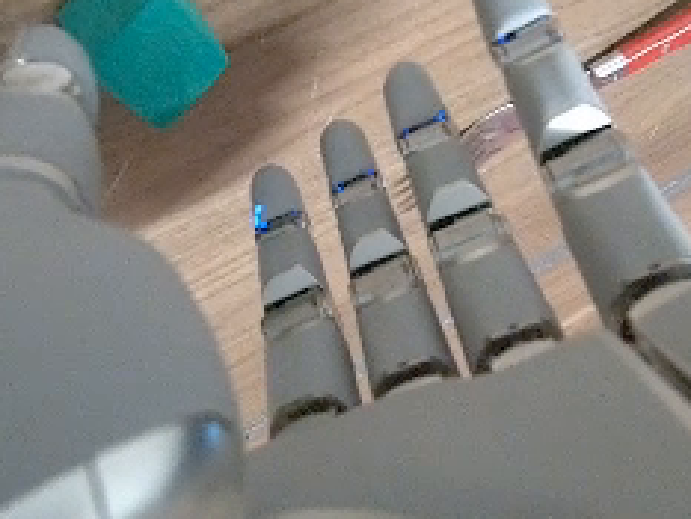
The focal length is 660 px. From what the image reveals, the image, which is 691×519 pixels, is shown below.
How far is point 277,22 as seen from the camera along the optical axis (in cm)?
19.3

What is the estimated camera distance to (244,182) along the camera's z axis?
22.7cm

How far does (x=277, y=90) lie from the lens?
21.0 cm

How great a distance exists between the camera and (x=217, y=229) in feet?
0.777

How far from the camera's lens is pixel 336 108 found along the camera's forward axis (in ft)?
0.747

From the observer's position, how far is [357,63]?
0.719 feet

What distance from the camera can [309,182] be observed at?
9.61 inches

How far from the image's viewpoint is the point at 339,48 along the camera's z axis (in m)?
0.212

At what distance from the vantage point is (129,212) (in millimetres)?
211

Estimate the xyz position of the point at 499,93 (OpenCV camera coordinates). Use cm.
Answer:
(6.3, -6.3, 26.8)
